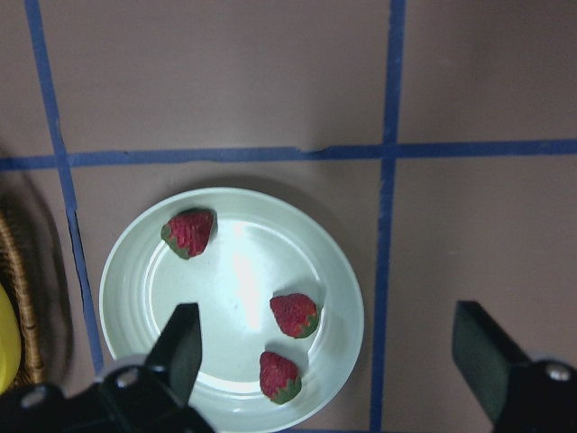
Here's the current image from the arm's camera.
How far apart are the jaw tips and the glossy plate at <267, 250>?

My estimate: 13.7 cm.

